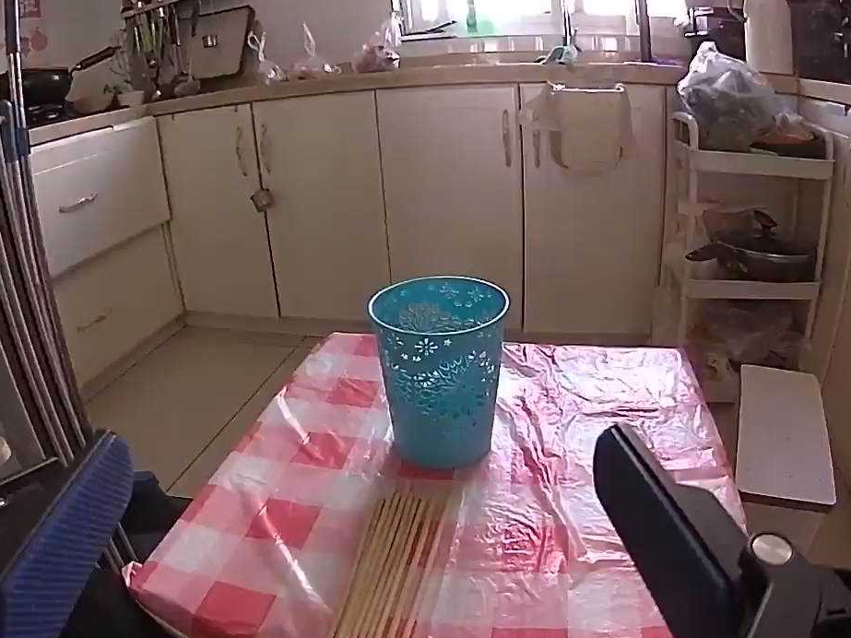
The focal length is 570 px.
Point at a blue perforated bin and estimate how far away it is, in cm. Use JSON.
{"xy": [432, 360], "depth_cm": 47.2}
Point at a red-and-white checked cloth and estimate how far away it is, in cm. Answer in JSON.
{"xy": [539, 621], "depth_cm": 33.5}
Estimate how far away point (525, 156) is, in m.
1.338
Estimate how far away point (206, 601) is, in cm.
37.7
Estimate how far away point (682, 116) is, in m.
1.029
